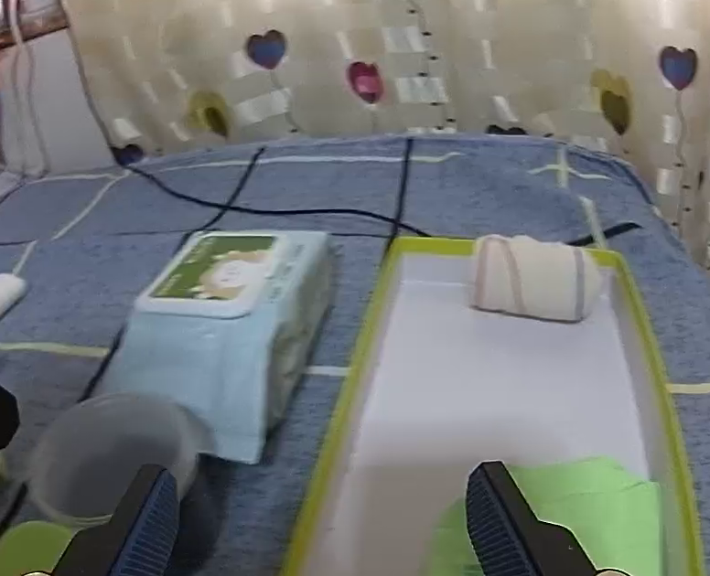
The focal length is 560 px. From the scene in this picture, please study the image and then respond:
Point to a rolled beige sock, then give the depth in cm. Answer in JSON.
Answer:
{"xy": [535, 276], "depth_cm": 31.4}

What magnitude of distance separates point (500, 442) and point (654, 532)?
0.301 ft

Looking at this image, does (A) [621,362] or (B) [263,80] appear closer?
(A) [621,362]

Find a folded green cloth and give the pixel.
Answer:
(557, 511)

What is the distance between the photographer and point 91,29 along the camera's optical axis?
564mm

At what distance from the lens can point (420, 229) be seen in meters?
0.45

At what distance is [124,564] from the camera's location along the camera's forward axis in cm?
7.8

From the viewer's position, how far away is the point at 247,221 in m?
0.49

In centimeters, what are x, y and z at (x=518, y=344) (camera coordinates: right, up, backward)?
(9.7, -3.2, -32.4)

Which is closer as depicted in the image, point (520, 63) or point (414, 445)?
point (414, 445)

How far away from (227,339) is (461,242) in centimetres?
18.2

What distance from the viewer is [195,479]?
0.20m

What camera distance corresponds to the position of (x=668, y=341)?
1.022 feet

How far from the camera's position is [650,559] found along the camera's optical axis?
7.39 inches

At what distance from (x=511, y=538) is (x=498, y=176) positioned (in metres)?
0.46

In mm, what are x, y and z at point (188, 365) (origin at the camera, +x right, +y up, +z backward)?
(-77, -35, -251)

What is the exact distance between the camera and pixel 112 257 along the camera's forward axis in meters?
0.45

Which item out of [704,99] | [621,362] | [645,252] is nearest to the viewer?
[621,362]

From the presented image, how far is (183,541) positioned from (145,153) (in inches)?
23.62
